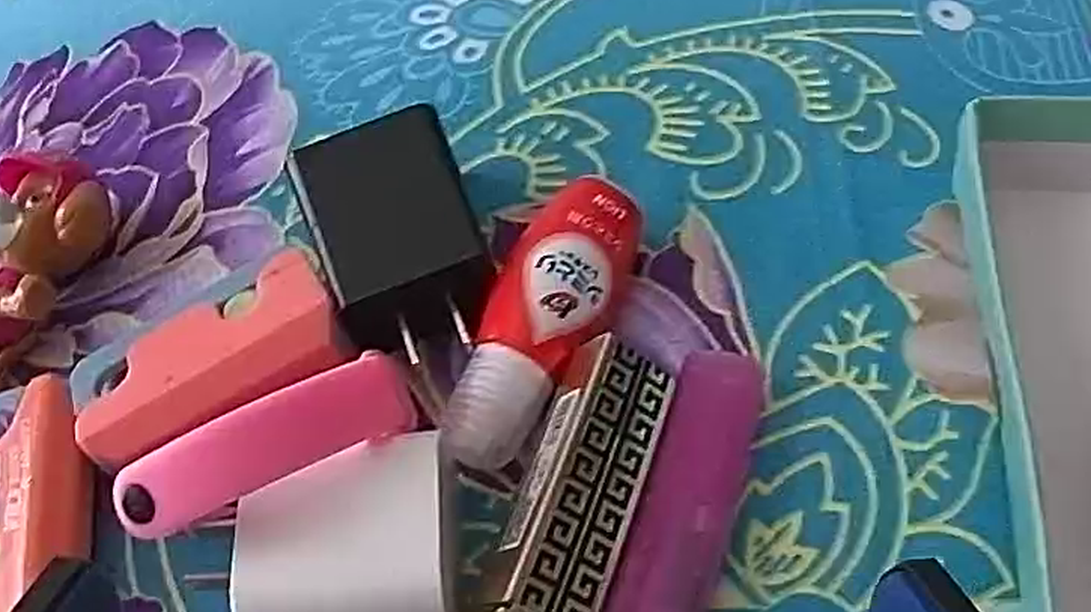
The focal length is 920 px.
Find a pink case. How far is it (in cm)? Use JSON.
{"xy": [253, 456], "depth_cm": 16.9}
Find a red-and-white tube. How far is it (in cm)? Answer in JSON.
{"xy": [554, 313], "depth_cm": 20.4}
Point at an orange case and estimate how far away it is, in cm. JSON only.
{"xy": [12, 508], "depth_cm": 18.9}
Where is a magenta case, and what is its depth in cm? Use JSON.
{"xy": [682, 516], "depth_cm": 17.8}
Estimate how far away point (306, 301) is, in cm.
20.9
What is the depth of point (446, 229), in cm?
21.4
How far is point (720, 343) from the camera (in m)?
0.211
